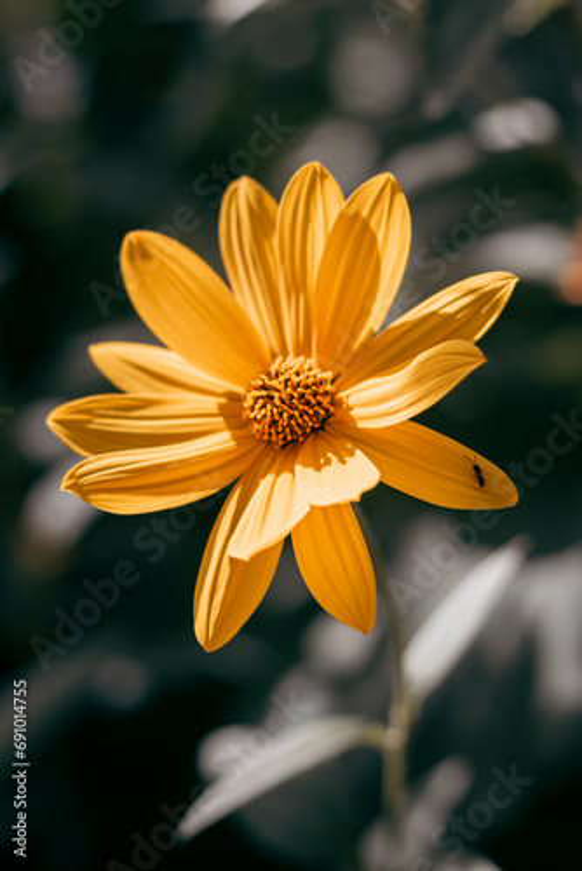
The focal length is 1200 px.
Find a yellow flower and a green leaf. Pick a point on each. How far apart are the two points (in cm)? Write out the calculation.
Yellow flower: at (283, 391), depth ≈ 19.0 cm
Green leaf: at (277, 767), depth ≈ 19.3 cm
Gap across the image ≈ 6.1 cm
Depth gap = 19.3 − 19.0 = 0.3 cm
Distance = √(gap across the image² + depth gap²) = √(6.1² + 0.3²) = 6.1 cm
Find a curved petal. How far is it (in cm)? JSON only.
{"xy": [162, 472], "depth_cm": 18.3}
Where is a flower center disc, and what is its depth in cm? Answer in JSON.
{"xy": [288, 401], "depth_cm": 18.8}
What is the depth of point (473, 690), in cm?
25.3
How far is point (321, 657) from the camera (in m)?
0.270
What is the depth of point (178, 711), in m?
0.280
